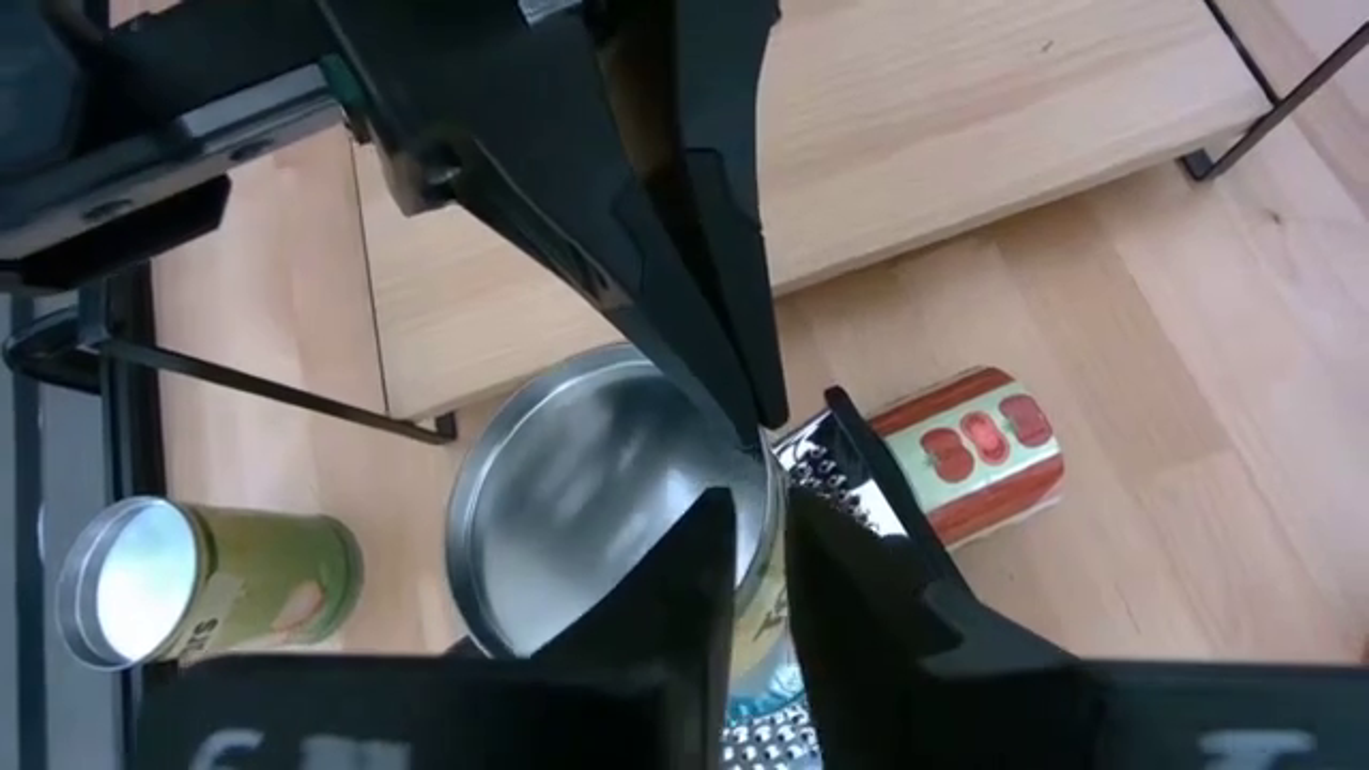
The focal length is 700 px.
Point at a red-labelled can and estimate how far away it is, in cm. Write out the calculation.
Location: (967, 435)
Endpoints: (940, 382), (1009, 522)
Apparent size = √((1009 − 940)² + (522 − 382)²) = 156 px
Actual size ≈ 5.7 cm
Distance from the camera = focal length × actual size ÷ apparent size = 700 × 5.7 ÷ 156 = 25.6 cm
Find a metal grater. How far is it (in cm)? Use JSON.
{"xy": [777, 734], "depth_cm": 23.8}
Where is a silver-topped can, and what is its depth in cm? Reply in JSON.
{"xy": [193, 580], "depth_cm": 27.0}
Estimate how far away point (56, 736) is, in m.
0.367
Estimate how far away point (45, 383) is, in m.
0.434
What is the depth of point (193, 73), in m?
0.094
